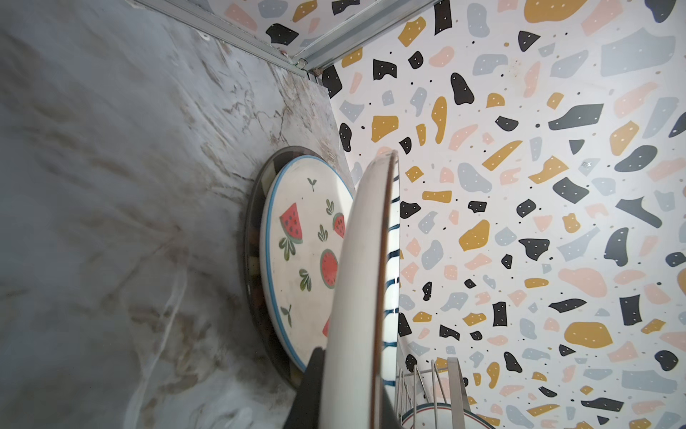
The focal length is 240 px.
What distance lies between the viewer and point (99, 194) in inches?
4.52

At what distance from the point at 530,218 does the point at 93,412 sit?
532 millimetres

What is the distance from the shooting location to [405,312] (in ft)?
1.769

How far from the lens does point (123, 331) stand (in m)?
0.113

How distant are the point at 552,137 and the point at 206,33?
464mm

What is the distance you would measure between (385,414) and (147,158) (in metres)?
0.164

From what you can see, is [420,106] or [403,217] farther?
[403,217]

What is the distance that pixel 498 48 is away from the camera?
0.352 metres

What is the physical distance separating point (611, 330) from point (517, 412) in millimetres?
247

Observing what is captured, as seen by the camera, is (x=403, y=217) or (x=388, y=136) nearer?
(x=388, y=136)

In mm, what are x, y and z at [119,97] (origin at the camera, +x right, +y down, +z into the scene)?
(-119, -65, 130)

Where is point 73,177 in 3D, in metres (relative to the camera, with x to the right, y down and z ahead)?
(-0.119, -0.021, 0.108)

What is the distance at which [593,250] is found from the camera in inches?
15.36

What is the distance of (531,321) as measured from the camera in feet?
1.497

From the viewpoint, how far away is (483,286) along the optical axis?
466 mm

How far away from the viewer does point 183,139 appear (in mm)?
159

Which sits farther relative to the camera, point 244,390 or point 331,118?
point 331,118

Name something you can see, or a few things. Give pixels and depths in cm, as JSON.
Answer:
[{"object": "watermelon plate", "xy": [297, 260], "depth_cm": 20.9}]
